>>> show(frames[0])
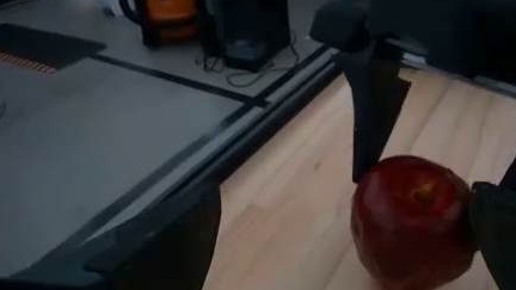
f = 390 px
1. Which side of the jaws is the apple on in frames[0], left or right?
right
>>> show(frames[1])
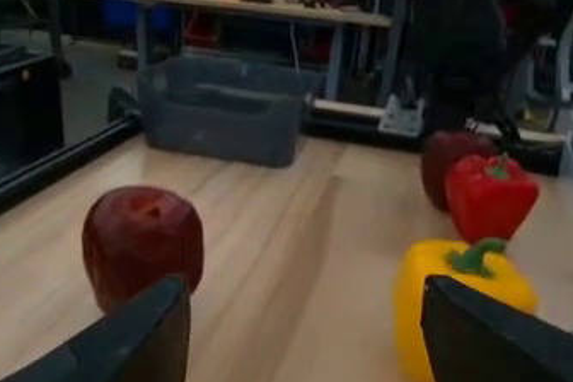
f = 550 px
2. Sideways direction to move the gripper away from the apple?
right
